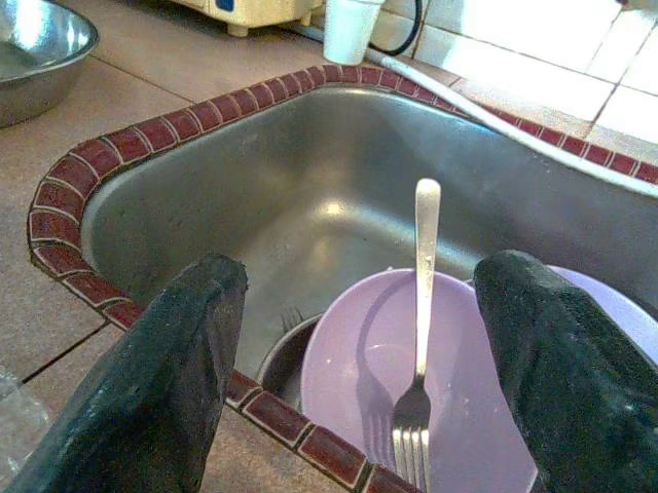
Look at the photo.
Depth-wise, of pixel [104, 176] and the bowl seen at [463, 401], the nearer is pixel [104, 176].
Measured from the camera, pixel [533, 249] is 37.5 cm away.
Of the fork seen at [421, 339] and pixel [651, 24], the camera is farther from pixel [651, 24].
